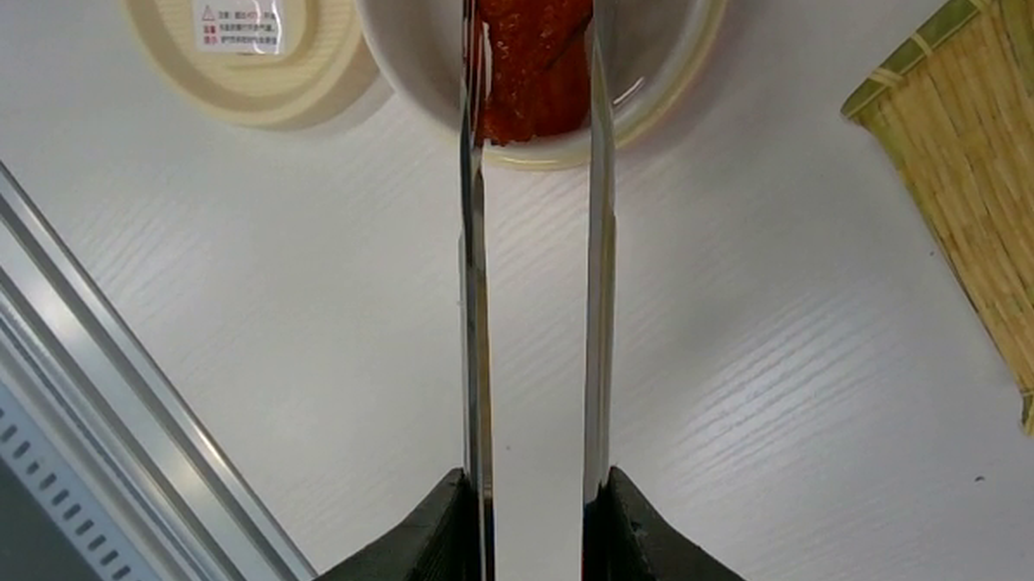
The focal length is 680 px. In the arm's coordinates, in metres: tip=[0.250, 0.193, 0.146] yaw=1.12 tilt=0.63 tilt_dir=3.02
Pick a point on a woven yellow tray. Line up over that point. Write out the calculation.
Woven yellow tray: at (1003, 194)
Spot straight below the gripper: (616, 349)
Gap right in the picture ≈ 0.121 m
Gap up in the picture ≈ 0.062 m
Picture right, in the arm's axes = (cos(yaw), sin(yaw)) = (cos(1.12), sin(1.12)) = (0.436, 0.900)
Picture up, in the arm's axes = (-sin(yaw), cos(yaw)) = (-0.900, 0.436)
Move = gap right × picture right + gap up × picture up = 0.121 × (0.436, 0.900) + 0.062 × (-0.900, 0.436) = (-0.003, 0.136) m
Target = tip + move = (0.250, 0.193) + (-0.003, 0.136) = (0.247, 0.329) m
Length of the move = √((-0.003)² + 0.136²) = 0.136 m
Lined up before the move (within 0.02 m)? 0.136 ≥ 0.02, so no
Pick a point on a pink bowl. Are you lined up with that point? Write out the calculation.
Pink bowl: at (692, 64)
Spot straight below the gripper: (616, 349)
Gap right in the picture ≈ 0.025 m
Gap up in the picture ≈ 0.098 m
Picture right, in the arm's axes = (cos(yaw), sin(yaw)) = (cos(1.12), sin(1.12)) = (0.436, 0.900)
Picture up, in the arm's axes = (-sin(yaw), cos(yaw)) = (-0.900, 0.436)
Move = gap right × picture right + gap up × picture up = 0.025 × (0.436, 0.900) + 0.098 × (-0.900, 0.436) = (-0.077, 0.065) m
Target = tip + move = (0.250, 0.193) + (-0.077, 0.065) = (0.173, 0.258) m
Length of the move = √((-0.077)² + 0.065²) = 0.101 m
Lined up (within 0.02 m)? 0.101 ≥ 0.02, so no
